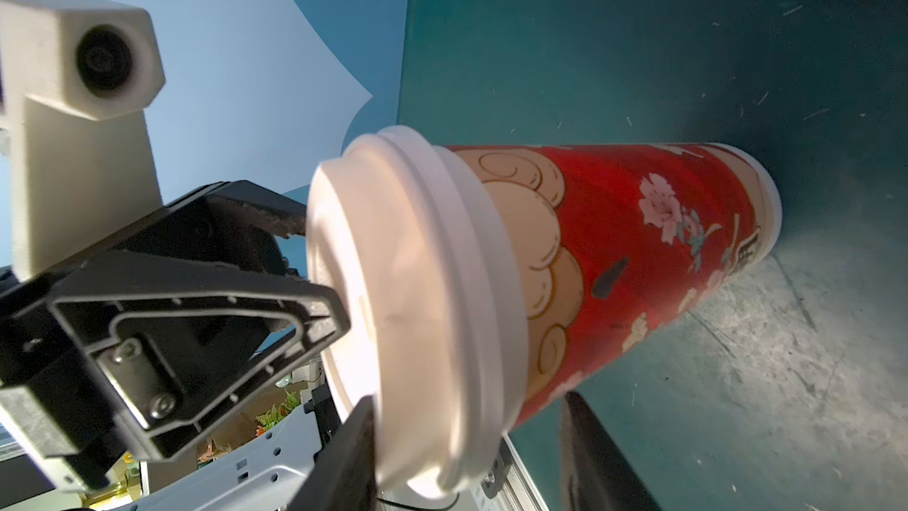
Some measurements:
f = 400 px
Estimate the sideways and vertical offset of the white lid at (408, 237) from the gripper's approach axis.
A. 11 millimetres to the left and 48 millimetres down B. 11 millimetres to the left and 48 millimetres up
B.
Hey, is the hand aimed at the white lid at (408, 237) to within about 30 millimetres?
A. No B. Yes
A.
